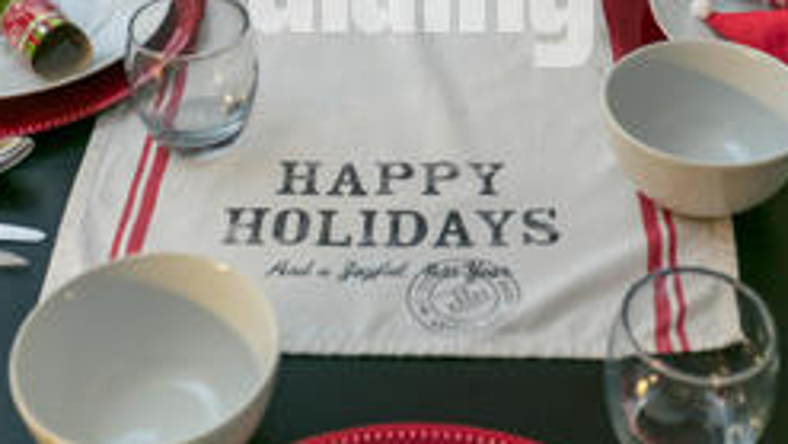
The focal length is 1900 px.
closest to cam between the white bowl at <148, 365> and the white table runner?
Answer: the white bowl
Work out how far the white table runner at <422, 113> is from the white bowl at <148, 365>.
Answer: approximately 29 cm
